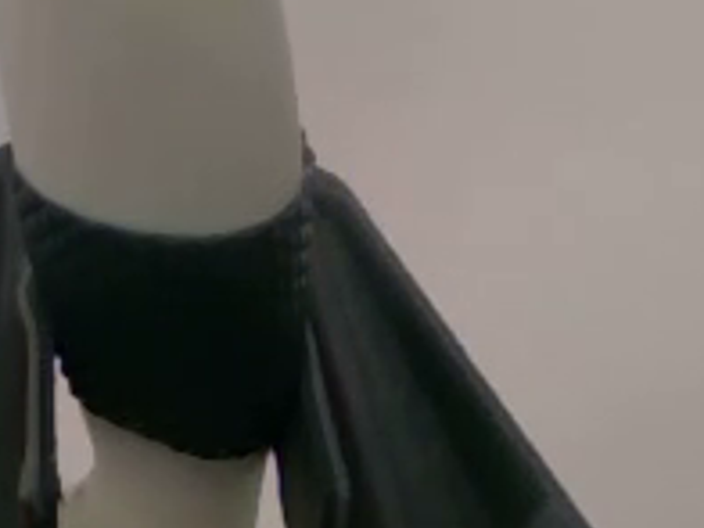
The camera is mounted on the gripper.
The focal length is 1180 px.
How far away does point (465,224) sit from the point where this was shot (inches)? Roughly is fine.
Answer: ~26in
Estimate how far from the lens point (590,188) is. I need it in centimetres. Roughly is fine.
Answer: ~65cm
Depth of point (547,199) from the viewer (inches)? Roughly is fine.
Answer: ~26in
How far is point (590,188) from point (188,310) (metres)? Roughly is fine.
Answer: ~0.58m
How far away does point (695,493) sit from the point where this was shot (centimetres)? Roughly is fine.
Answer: ~51cm
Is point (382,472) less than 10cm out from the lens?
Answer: yes
